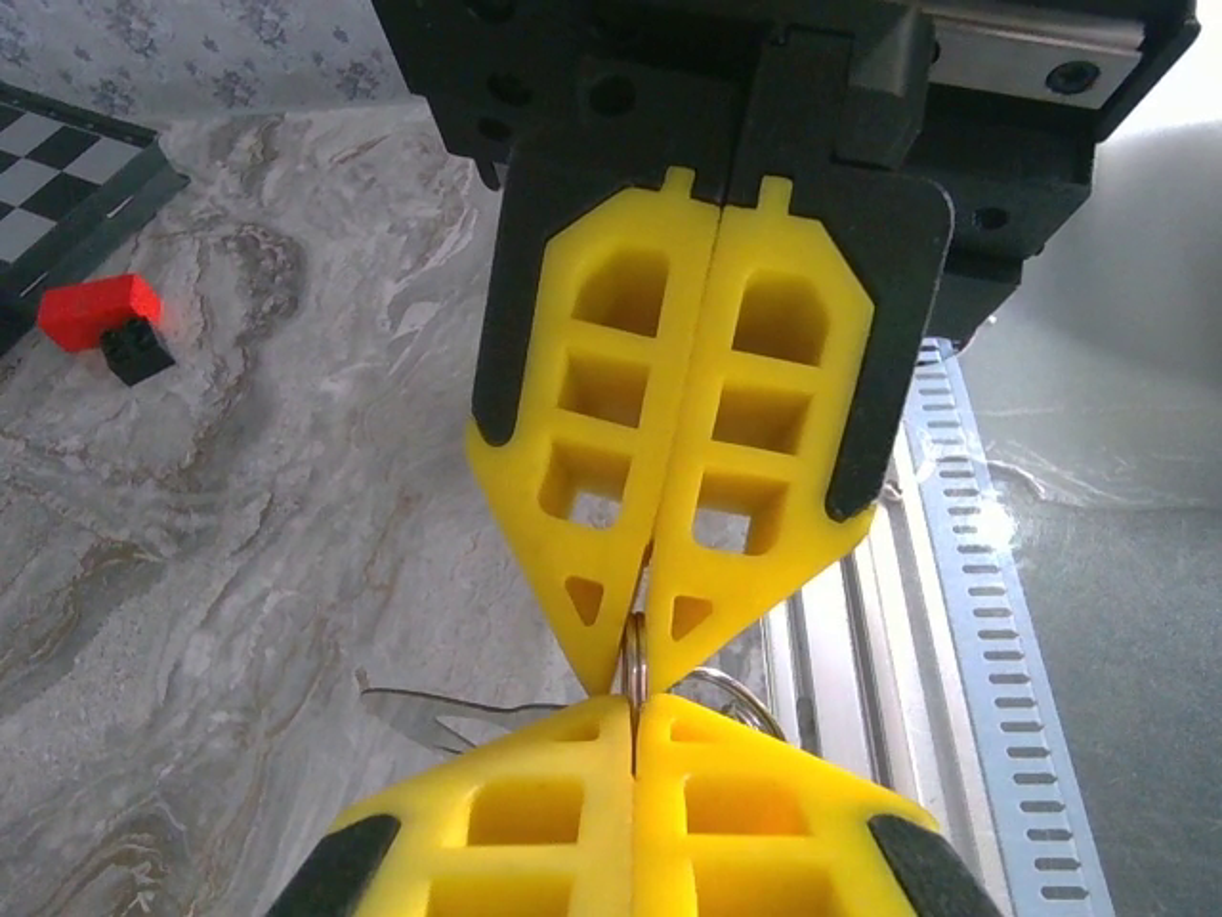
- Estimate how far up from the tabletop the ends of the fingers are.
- About 267 millimeters.
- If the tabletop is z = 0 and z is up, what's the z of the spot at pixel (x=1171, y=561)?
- About 0 millimeters.
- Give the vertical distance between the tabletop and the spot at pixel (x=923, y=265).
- About 301 millimeters.
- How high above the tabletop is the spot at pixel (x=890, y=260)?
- About 301 millimeters.
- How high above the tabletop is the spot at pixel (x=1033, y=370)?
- About 0 millimeters.
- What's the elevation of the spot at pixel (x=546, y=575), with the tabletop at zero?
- About 278 millimeters.
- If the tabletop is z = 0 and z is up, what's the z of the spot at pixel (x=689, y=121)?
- About 308 millimeters.
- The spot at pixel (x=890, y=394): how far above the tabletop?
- About 292 millimeters.
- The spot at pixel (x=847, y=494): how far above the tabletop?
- About 286 millimeters.
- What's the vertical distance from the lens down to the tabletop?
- About 365 millimeters.
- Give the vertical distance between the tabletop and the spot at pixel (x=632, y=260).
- About 299 millimeters.
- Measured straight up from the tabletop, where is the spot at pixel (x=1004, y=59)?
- About 305 millimeters.
